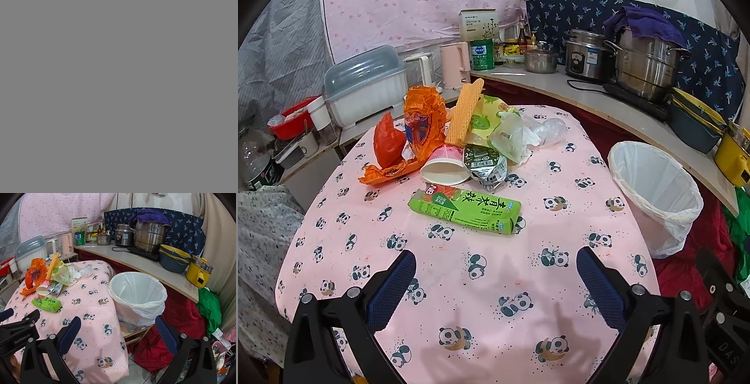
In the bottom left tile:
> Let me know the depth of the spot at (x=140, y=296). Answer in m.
roughly 0.533 m
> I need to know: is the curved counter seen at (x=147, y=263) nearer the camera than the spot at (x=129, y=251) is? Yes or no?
yes
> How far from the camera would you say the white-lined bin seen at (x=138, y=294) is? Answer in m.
roughly 0.536 m
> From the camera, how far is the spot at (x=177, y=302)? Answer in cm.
roughly 49.4 cm
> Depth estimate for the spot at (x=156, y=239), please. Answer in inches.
roughly 22.1 in
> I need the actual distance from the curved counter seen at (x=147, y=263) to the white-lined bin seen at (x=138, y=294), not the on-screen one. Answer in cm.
roughly 21.9 cm
